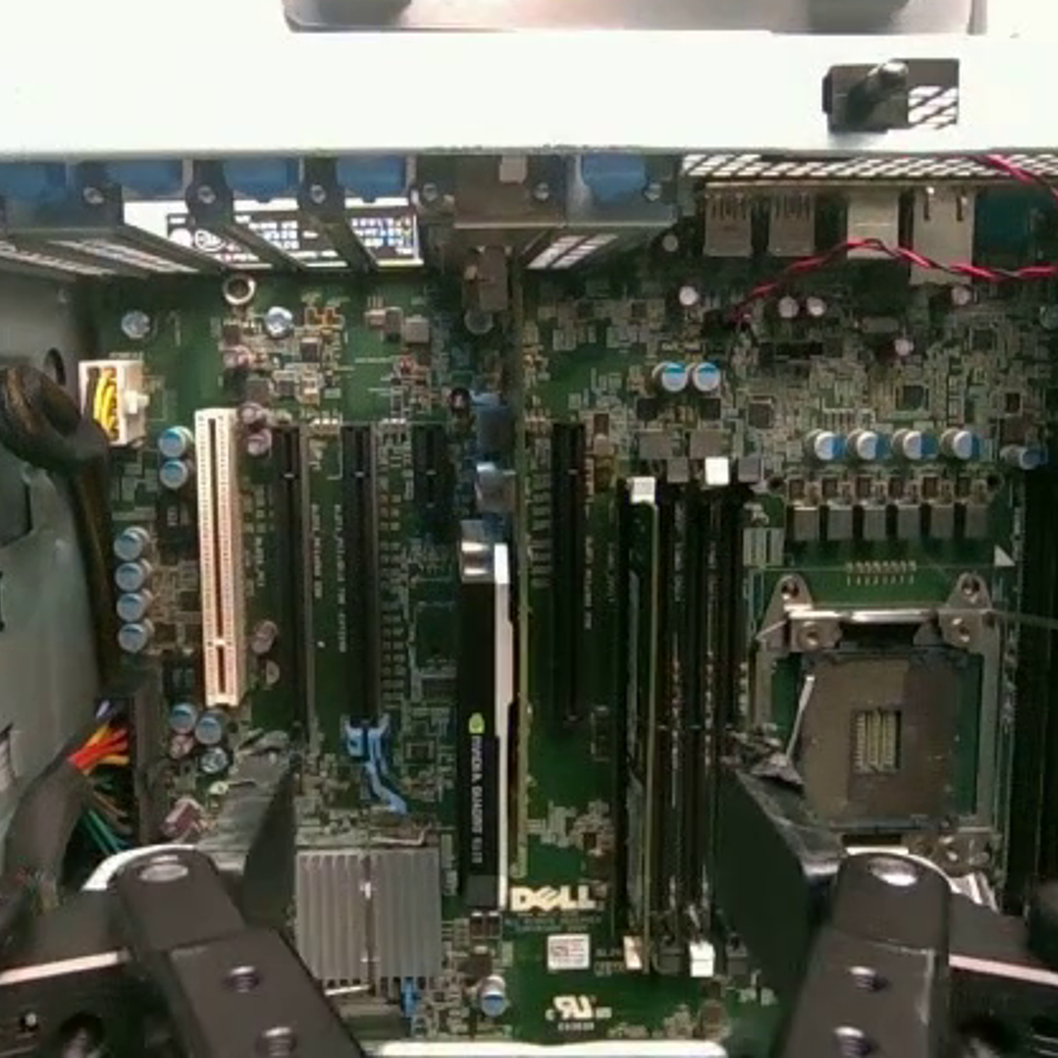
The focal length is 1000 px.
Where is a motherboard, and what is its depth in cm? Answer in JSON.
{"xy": [402, 435], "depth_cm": 29.6}
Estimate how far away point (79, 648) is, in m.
0.290
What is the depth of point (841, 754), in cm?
30.7
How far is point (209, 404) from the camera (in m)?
0.294
